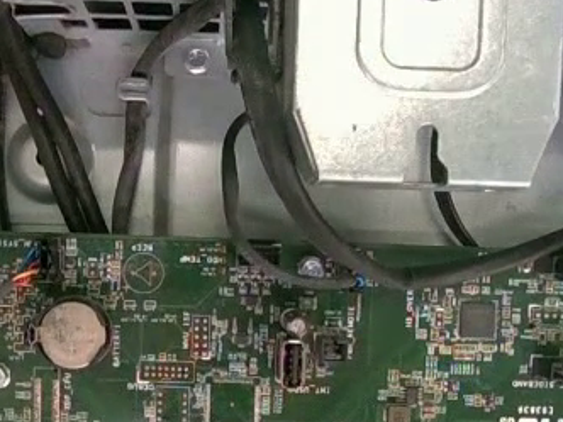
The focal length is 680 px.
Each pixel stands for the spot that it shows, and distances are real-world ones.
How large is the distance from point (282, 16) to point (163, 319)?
100 mm

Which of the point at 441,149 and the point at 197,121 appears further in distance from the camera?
the point at 197,121

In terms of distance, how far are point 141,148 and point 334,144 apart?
0.11 m

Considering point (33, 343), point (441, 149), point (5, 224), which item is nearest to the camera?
point (441, 149)

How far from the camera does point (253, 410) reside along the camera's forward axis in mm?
201

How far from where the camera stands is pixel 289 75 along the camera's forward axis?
13.0cm

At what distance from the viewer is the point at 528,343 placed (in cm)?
21.1

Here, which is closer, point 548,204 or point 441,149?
point 441,149

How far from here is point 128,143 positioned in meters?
0.22

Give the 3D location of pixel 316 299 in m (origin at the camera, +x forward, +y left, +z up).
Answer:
(0.205, -0.010, -0.027)

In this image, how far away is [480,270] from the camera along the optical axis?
202 mm

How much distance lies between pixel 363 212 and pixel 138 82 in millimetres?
83

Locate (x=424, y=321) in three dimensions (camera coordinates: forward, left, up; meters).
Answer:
(0.208, -0.043, -0.034)

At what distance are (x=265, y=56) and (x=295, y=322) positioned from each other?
83 mm

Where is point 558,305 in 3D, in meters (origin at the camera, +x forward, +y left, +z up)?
(0.213, -0.084, -0.030)

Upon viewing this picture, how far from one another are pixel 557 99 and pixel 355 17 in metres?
0.04

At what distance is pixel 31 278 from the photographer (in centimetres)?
17.8

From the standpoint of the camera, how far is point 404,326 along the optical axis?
0.21 metres

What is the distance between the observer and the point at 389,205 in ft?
0.73

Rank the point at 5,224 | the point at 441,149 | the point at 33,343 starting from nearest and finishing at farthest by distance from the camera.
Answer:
the point at 441,149, the point at 33,343, the point at 5,224

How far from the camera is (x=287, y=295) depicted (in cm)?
20.4

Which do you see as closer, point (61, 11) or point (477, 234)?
point (61, 11)

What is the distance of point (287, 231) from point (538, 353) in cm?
8.6
